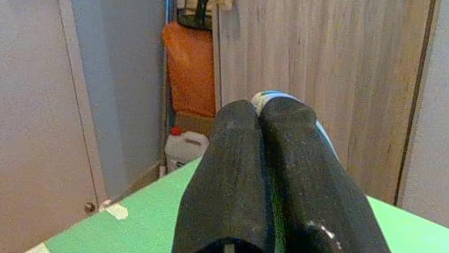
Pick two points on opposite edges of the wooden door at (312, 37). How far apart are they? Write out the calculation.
Real size ~ 47.2 cm
Endpoints: (222, 37), (422, 37)
Size in the image = 422 - 222 = 200 px
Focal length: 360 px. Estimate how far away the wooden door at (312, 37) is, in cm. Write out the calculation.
Depth = focal length * real size / size in the image = 360 * 47.2 / 200 = 85.0 cm
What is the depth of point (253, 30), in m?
0.905
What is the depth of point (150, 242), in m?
0.431
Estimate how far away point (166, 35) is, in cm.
110.6
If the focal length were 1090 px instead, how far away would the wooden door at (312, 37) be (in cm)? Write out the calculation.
Depth = focal length * real size / size in the image = 1090 * 47.2 / 200 = 257.2 cm
